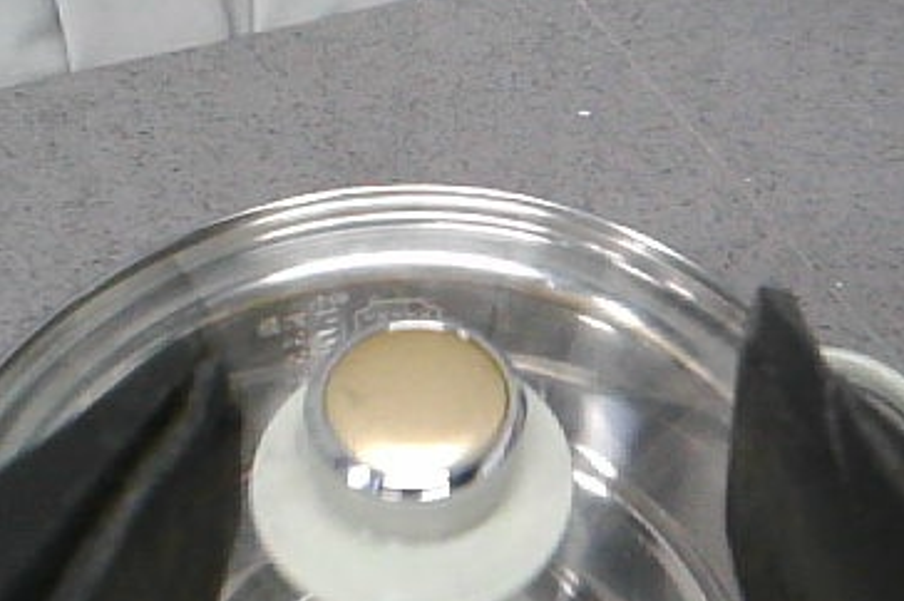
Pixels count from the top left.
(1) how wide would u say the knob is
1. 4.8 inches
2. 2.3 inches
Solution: 2
